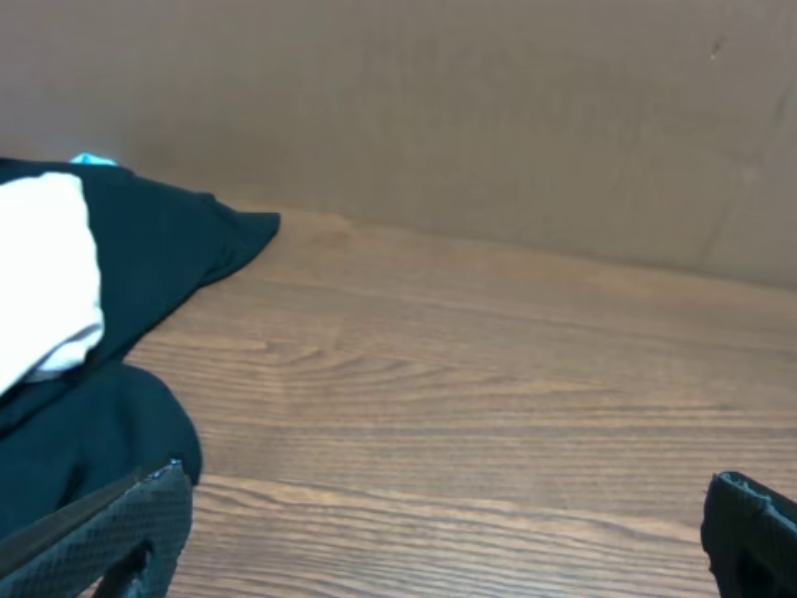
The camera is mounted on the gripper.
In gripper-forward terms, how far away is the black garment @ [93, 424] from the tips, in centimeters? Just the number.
15.4
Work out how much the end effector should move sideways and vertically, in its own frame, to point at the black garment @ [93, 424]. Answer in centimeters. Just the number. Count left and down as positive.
(18.9, 11.1)
